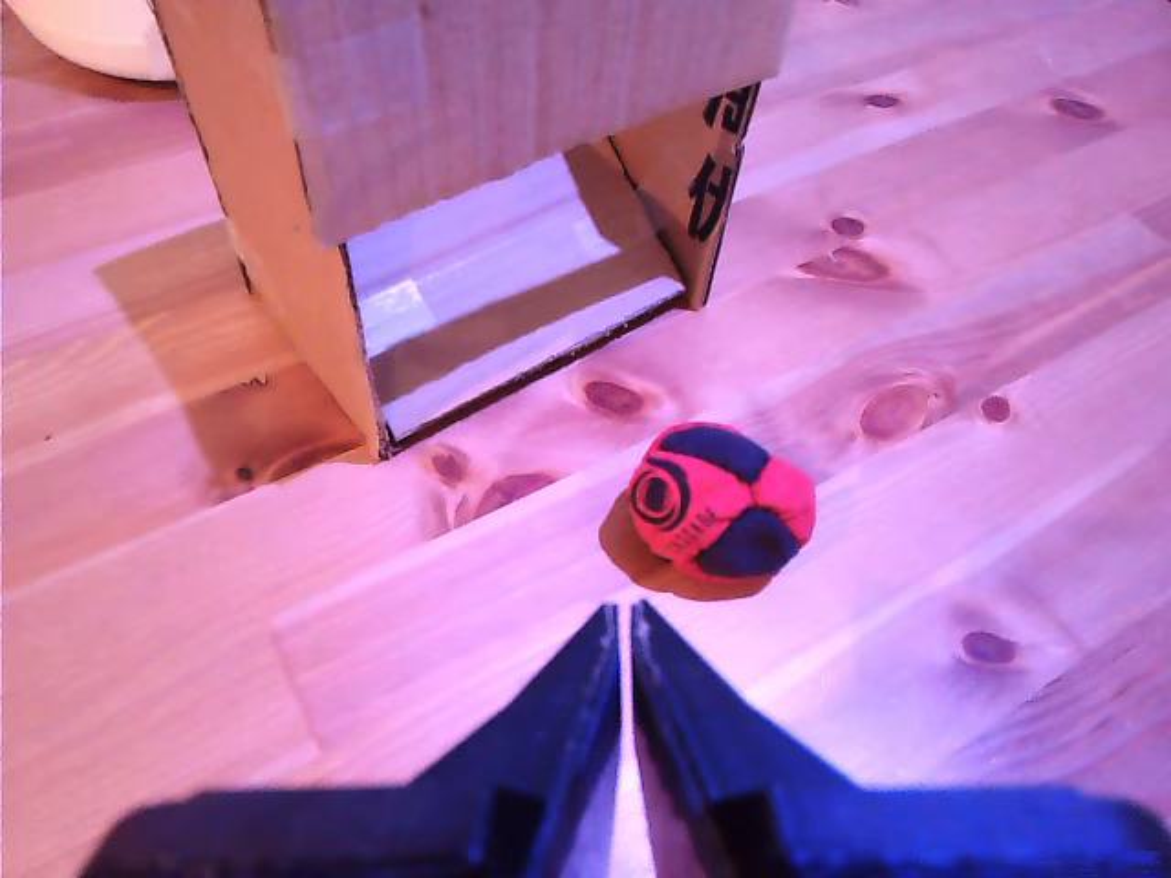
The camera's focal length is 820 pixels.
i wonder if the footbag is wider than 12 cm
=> no
